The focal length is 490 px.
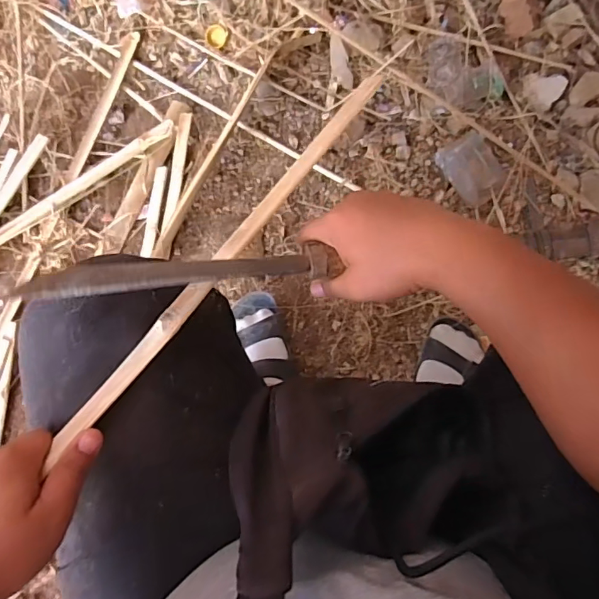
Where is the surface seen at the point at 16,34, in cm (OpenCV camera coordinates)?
(-54.1, -51.0, 91.1)

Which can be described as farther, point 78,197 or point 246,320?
point 78,197

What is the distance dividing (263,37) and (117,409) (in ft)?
2.499

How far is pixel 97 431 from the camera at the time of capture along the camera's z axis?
1.194 ft

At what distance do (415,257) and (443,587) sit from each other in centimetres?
21.2

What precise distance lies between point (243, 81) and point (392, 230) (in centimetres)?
67.8

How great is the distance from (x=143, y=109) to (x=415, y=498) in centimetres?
83.2

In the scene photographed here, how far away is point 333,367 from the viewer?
0.803 meters

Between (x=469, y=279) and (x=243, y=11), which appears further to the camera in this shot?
(x=243, y=11)

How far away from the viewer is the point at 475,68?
2.842 feet

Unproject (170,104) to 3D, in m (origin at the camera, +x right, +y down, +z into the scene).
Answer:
(-0.242, -0.369, 0.899)

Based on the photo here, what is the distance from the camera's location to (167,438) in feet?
1.280

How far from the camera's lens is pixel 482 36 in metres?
0.849

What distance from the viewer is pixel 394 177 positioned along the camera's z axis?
0.850m

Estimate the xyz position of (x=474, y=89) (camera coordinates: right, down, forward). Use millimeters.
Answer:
(313, -378, 841)

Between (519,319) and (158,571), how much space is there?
0.326 metres

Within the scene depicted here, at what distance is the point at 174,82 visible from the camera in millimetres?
895

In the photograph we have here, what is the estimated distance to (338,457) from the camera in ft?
1.082

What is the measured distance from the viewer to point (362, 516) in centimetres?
32.5

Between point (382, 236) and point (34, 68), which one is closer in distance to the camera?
point (382, 236)

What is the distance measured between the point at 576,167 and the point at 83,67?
92.4 centimetres

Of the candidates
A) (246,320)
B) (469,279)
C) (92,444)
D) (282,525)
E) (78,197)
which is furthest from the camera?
(78,197)

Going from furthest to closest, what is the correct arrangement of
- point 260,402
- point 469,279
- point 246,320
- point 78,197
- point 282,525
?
1. point 78,197
2. point 246,320
3. point 260,402
4. point 469,279
5. point 282,525
